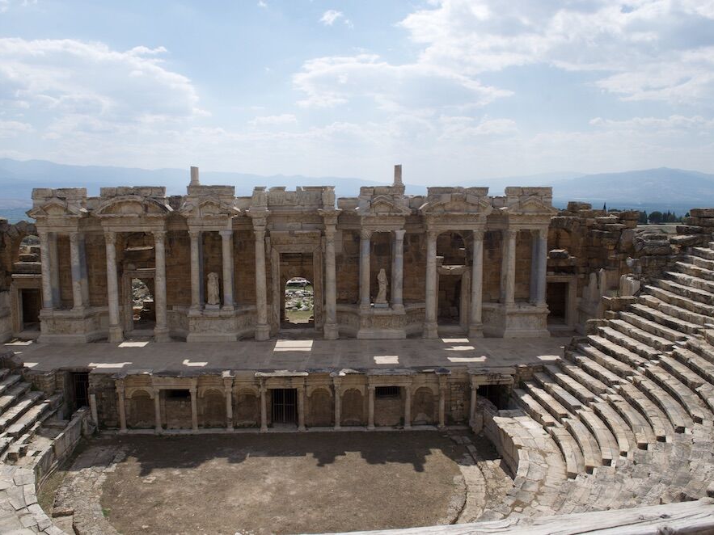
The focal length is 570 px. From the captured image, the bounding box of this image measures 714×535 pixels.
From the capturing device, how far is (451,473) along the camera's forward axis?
14.4m

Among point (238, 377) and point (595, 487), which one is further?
point (238, 377)

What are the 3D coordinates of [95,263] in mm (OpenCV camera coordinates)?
(-10024, -171, 21550)

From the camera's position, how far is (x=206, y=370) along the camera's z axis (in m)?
17.0

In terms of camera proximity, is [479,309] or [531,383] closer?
[531,383]

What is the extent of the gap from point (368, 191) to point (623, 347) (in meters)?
9.64

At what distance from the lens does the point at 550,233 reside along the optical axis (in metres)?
24.6

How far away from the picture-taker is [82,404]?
17796mm

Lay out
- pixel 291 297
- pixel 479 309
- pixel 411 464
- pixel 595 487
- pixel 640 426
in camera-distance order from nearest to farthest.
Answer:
1. pixel 595 487
2. pixel 640 426
3. pixel 411 464
4. pixel 479 309
5. pixel 291 297

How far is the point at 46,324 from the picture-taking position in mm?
20367

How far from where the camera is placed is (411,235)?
2218 centimetres

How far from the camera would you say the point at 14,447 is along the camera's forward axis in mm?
13380

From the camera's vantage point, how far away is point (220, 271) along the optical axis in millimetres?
22021

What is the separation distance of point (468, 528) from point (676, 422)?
9.19 metres

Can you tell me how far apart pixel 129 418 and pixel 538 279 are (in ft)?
49.0

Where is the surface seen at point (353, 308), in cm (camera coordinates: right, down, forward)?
(-13, 153, 2141)

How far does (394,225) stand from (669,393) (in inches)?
409

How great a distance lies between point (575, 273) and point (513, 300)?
395cm

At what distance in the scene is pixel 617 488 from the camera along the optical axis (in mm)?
9842

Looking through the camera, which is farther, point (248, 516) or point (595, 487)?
point (248, 516)

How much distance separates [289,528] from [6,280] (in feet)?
55.0

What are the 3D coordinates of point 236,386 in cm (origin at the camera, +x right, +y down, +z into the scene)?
(-361, 357, 1694)

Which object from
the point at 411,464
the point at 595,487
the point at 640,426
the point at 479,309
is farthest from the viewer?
the point at 479,309
